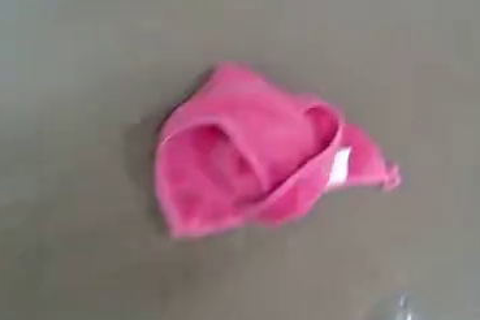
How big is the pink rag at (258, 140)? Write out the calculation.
Physical span ~ 13.6 cm
Opposite edges: (154, 173), (341, 115)
Apparent span = sqrt((341 - 154)**2 + (173 - 115)**2) = 196 px
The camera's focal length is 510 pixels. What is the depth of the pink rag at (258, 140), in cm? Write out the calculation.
Distance from the camera = focal length * physical span / apparent span = 510 * 13.6 / 196 = 35.4 cm
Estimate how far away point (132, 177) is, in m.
0.343
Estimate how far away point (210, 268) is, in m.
0.389
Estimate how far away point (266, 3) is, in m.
0.363
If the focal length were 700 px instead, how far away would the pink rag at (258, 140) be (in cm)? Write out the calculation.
Distance from the camera = focal length * physical span / apparent span = 700 * 13.6 / 196 = 48.6 cm
